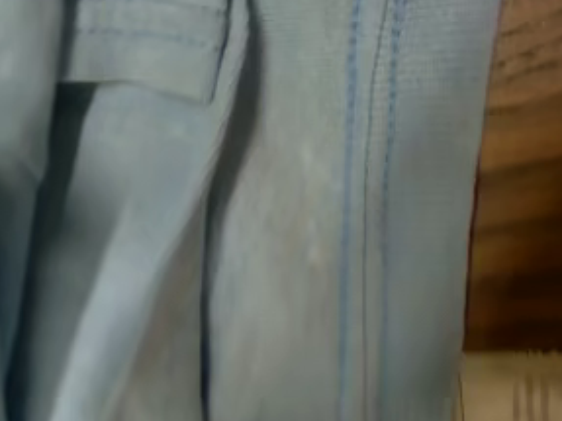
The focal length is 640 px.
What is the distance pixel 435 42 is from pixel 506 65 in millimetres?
12

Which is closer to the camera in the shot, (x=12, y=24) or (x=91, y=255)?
(x=12, y=24)

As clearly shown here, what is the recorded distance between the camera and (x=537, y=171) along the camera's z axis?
114mm

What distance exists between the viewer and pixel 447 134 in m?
0.116

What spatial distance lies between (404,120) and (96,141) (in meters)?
0.061

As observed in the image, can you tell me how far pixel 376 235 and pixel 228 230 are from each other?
0.095ft

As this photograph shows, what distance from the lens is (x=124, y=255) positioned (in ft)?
0.432

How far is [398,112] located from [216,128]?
34 millimetres

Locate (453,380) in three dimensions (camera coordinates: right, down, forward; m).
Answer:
(0.031, 0.031, 0.120)

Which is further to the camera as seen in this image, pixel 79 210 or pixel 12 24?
pixel 79 210

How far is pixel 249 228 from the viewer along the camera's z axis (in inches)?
4.99

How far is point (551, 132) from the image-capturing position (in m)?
0.113

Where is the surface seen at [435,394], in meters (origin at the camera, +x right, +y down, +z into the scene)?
(0.028, 0.034, 0.121)

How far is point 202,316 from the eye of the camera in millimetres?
130

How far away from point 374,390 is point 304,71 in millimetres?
62

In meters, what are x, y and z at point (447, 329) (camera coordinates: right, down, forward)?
(0.030, 0.022, 0.120)

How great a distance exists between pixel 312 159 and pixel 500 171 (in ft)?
0.107

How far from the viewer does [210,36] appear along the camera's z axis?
0.122 m

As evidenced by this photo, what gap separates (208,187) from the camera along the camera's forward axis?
4.97 inches

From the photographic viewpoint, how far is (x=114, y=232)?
133mm
